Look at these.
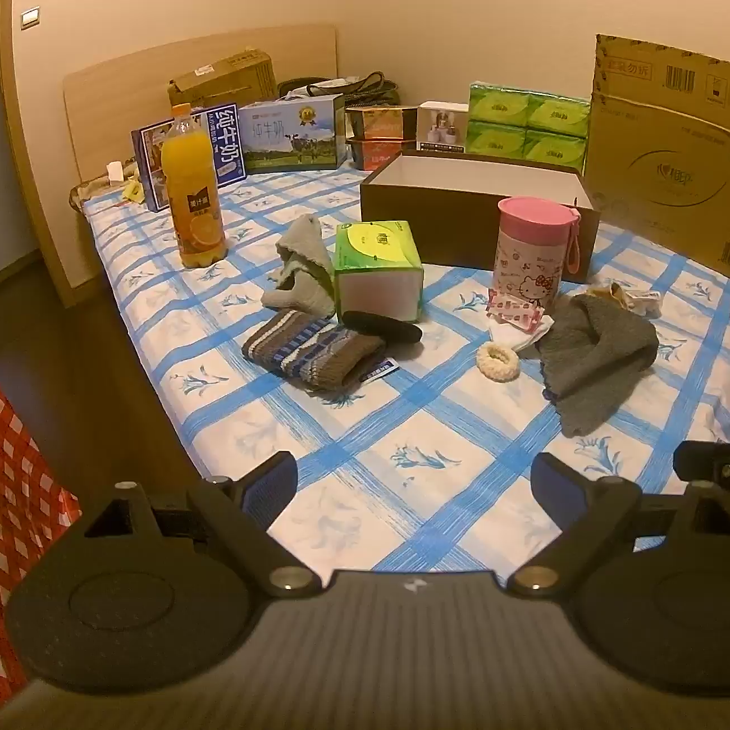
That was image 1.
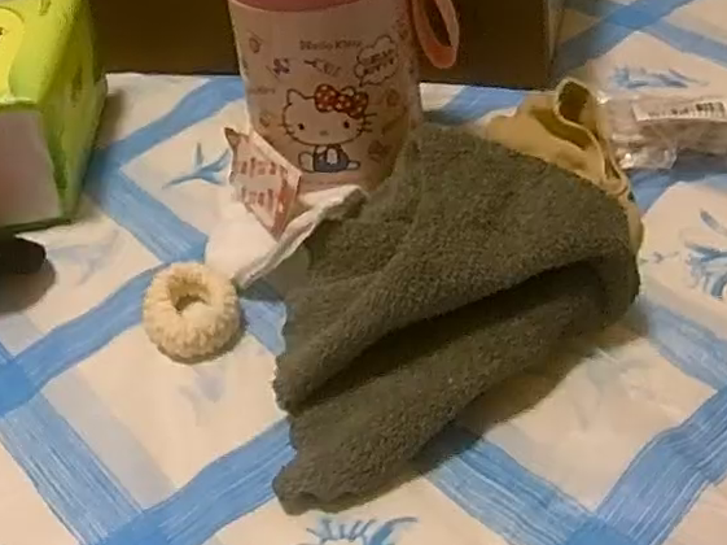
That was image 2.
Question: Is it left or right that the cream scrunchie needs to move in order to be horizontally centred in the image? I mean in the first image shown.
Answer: Left.

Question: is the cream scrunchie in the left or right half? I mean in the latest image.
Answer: Left.

